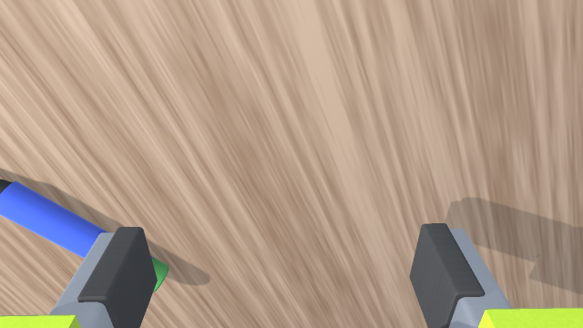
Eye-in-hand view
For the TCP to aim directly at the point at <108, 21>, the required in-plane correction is 7.5 cm to the left and 5.5 cm up.
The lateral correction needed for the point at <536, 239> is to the right.
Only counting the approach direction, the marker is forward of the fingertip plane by 6.8 cm.
